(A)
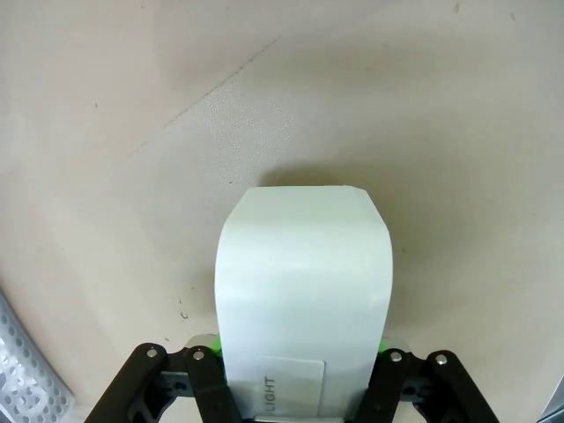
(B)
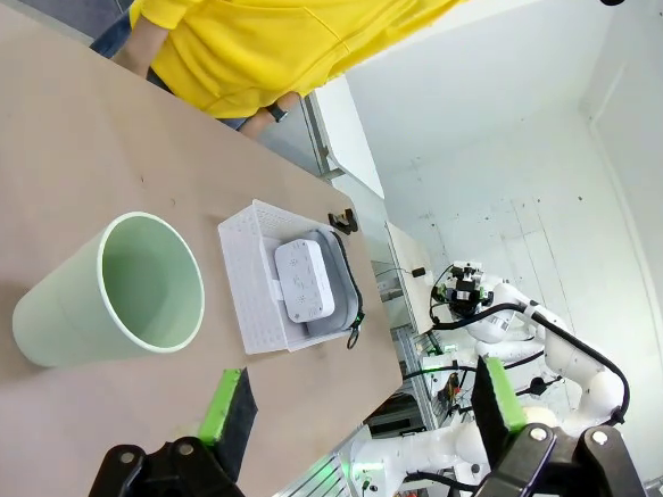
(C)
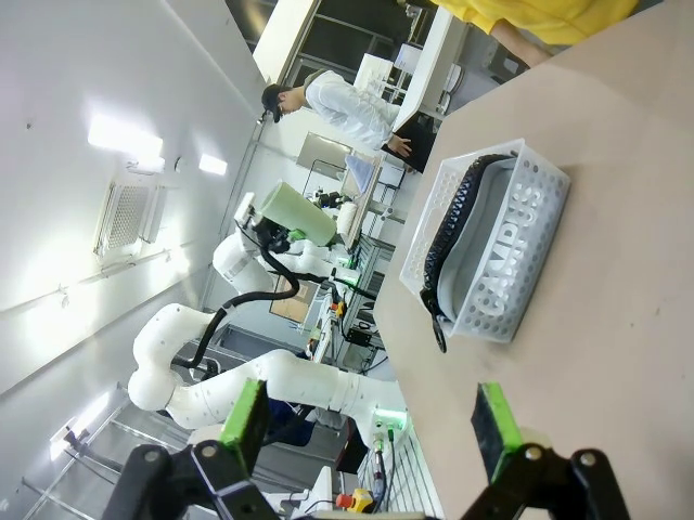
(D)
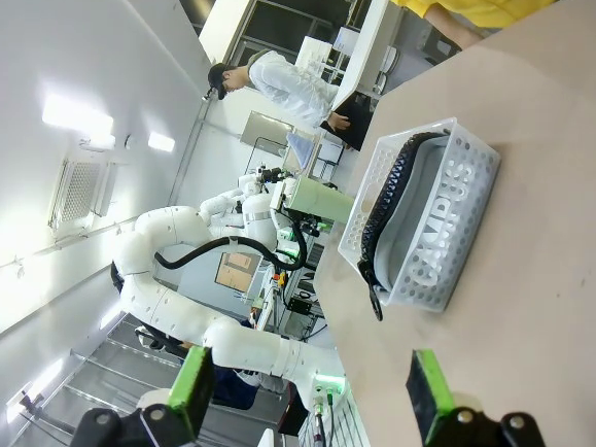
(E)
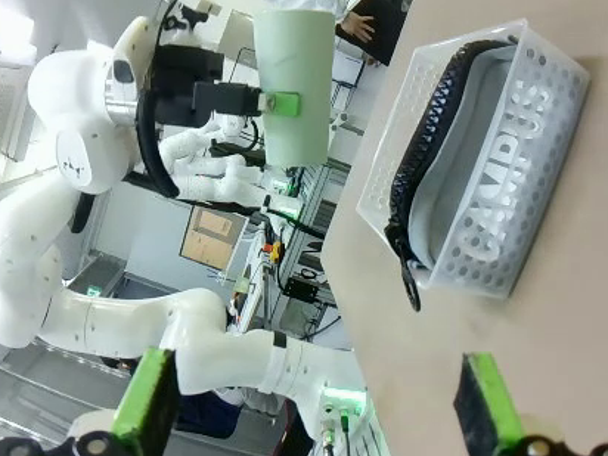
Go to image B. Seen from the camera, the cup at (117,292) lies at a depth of 292 millimetres.
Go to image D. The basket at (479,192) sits 374 millimetres from the camera.
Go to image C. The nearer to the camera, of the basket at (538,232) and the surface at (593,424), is the surface at (593,424).
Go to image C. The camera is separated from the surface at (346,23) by 4717 millimetres.
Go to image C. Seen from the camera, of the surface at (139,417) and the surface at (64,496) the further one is the surface at (139,417).
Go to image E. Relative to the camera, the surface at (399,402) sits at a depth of 539 millimetres.
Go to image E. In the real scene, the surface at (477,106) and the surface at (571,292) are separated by 159 millimetres, point to point.
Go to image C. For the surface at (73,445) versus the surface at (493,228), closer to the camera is the surface at (493,228).
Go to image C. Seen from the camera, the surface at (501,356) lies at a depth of 404 millimetres.
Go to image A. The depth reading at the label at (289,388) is 87 millimetres.
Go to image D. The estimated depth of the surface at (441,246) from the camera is 380 millimetres.
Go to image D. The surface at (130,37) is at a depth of 2520 millimetres.
